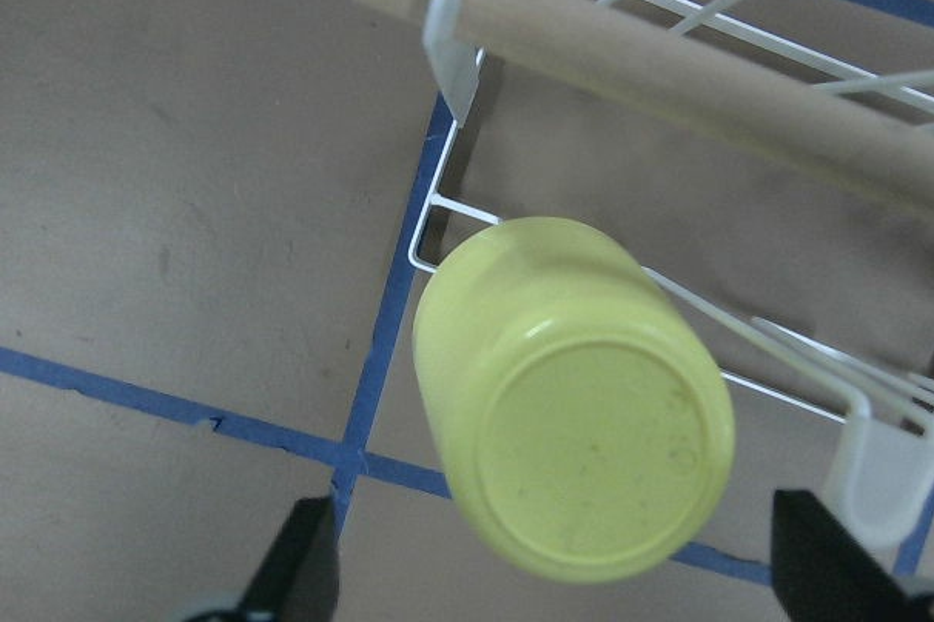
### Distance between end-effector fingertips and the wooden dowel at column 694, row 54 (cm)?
10.3 cm from the fingertips.

